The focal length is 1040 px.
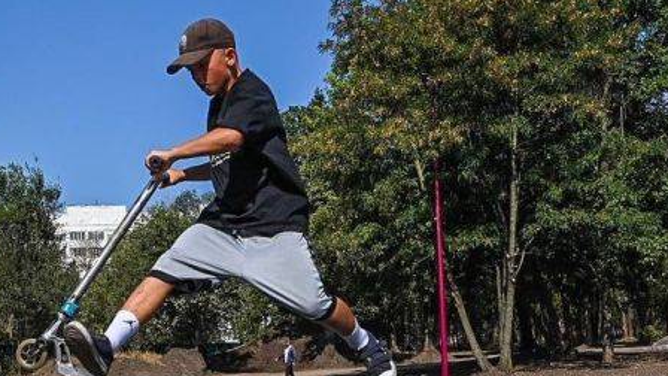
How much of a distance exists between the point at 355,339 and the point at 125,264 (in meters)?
56.1

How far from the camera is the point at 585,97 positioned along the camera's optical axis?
979 inches

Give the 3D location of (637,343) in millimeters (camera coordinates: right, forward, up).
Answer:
(17254, 60323, -8946)

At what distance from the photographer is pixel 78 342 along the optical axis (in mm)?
5310

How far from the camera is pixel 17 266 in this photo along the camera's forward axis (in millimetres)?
47191

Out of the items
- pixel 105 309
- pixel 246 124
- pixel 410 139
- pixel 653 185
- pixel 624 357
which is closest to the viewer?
pixel 246 124

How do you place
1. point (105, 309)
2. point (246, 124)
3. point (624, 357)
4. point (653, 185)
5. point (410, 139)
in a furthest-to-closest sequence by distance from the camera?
point (105, 309) → point (624, 357) → point (653, 185) → point (410, 139) → point (246, 124)

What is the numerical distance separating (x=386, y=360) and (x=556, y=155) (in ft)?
66.9

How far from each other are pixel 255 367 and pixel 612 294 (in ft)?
58.1

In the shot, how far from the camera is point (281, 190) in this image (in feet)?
18.5

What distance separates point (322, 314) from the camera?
5685mm

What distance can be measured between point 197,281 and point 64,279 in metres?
44.7

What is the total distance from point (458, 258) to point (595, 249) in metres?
3.62

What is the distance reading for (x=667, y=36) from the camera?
32436mm

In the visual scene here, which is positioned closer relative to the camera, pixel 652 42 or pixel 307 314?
pixel 307 314

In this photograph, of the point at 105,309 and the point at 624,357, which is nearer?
the point at 624,357

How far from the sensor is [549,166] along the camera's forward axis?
26.8 meters

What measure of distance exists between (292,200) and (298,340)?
160 ft

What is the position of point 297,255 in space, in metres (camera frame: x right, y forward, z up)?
(-0.20, 5.52, -0.36)

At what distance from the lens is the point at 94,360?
535 centimetres

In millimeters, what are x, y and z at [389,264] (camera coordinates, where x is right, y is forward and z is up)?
(1477, 27835, -2064)

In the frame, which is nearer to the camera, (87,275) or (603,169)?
(87,275)

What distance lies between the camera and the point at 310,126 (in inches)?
1554
